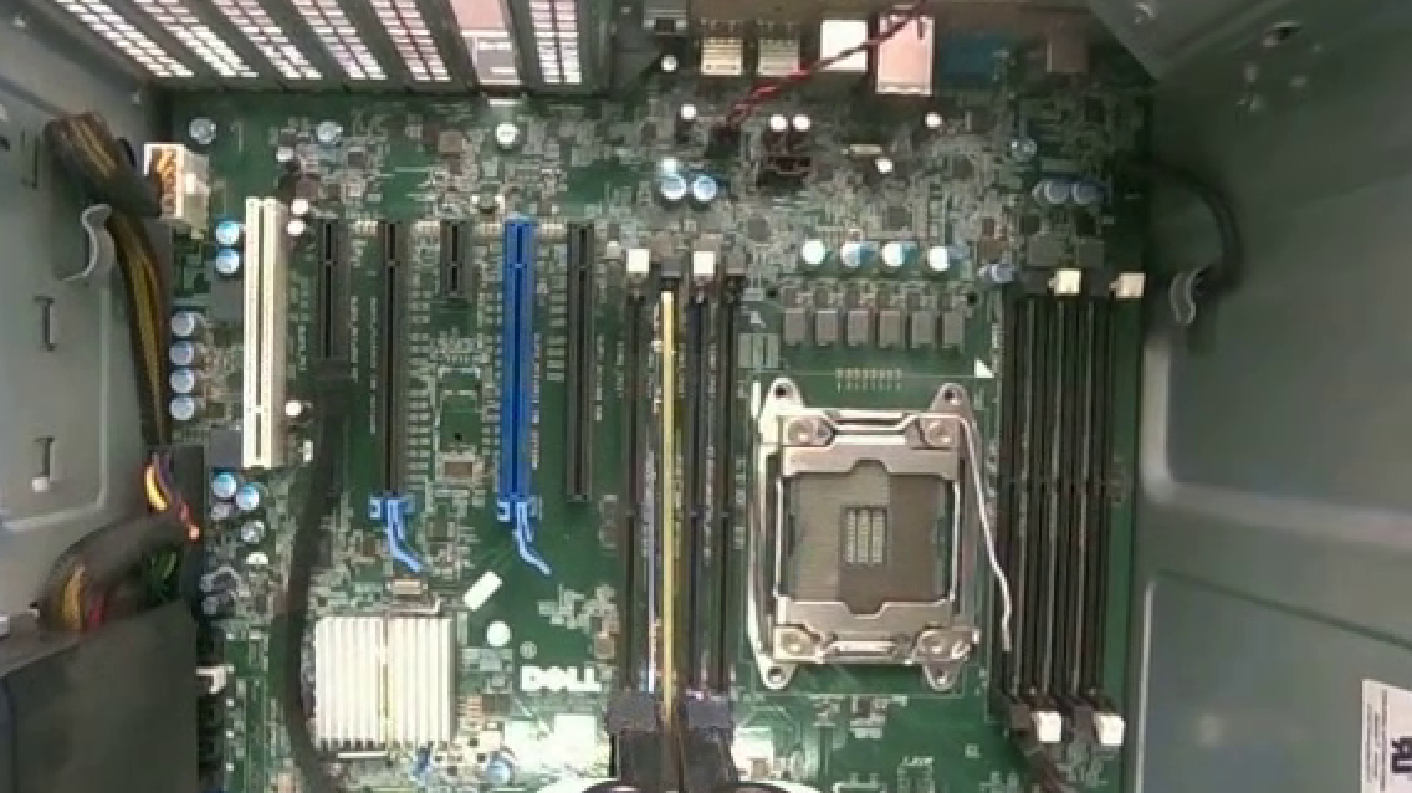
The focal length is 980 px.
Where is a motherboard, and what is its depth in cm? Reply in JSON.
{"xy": [747, 408], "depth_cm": 32.4}
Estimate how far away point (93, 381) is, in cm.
28.9
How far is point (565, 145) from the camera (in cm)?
32.2
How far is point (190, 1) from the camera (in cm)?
24.8
